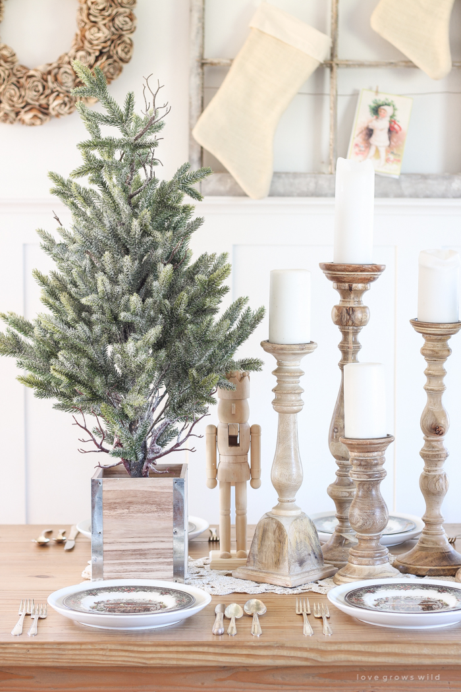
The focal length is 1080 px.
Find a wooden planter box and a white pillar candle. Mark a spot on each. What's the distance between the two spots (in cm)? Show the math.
Wooden planter box: pixel (139, 524), depth ~ 190.8 cm
White pillar candle: pixel (353, 212), depth ~ 200.6 cm
Gap in the image plane ~ 68.3 cm
Depth gap = 200.6 - 190.8 = 9.8 cm
Distance = sqrt(gap in the image plane**2 + depth gap**2) = sqrt(68.3**2 + 9.8**2) = 69.0 cm
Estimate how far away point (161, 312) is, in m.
1.916
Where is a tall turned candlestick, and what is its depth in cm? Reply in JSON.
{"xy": [349, 354], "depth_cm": 206.2}
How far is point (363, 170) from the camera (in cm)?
200.0
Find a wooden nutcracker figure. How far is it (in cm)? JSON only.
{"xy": [234, 466], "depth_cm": 206.2}
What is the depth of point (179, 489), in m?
1.903
